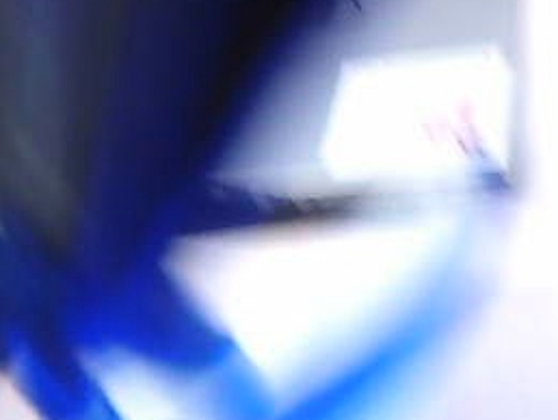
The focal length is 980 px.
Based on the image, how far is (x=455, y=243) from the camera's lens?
1.517ft

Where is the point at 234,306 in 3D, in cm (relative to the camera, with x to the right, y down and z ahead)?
(-2.1, 4.7, 47.4)

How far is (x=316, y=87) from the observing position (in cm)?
56.8

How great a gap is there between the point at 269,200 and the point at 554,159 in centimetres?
14.9

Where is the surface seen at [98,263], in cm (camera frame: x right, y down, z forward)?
(-1.8, 0.5, 10.0)

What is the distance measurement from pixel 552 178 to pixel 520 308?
0.289ft

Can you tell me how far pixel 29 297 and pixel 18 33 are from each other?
2.6 centimetres

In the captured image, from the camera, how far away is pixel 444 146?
495 mm

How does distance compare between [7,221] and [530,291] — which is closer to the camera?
[7,221]

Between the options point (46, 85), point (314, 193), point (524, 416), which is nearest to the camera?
point (46, 85)

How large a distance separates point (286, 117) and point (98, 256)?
0.458 meters

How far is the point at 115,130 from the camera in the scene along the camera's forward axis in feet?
0.320

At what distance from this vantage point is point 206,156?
4.26 inches

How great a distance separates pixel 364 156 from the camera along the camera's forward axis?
0.505m

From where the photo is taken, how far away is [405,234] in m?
0.478

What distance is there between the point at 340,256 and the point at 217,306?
0.212 feet

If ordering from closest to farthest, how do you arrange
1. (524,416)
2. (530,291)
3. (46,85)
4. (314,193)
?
(46,85) < (524,416) < (530,291) < (314,193)

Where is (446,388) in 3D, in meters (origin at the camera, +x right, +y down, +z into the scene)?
(0.069, 0.073, 0.399)

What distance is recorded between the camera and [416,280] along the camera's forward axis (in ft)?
1.483

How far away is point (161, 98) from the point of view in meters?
0.101

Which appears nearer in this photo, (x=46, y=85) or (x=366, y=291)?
(x=46, y=85)

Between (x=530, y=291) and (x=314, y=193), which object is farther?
(x=314, y=193)
